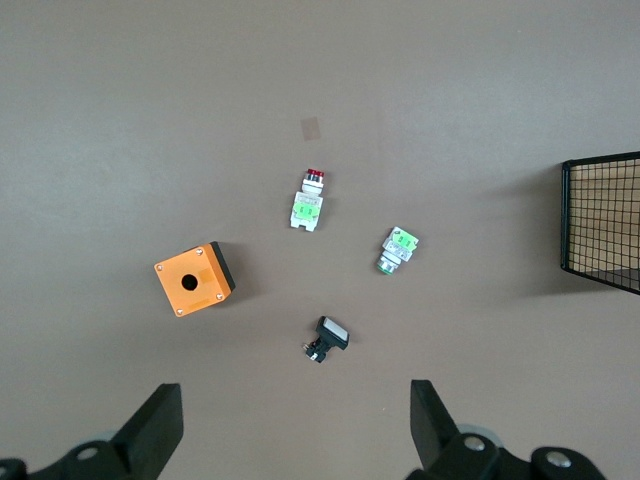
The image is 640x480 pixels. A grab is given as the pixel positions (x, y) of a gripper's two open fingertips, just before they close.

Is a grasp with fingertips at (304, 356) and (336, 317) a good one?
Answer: Yes

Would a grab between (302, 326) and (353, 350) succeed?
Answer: Yes

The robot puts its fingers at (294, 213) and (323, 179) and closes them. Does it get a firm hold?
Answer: No

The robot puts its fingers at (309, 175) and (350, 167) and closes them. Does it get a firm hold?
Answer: No

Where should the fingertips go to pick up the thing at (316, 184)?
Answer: [[289, 194], [328, 204]]

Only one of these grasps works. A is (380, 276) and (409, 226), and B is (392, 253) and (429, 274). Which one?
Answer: A

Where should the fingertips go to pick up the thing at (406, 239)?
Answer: [[376, 241], [411, 260]]

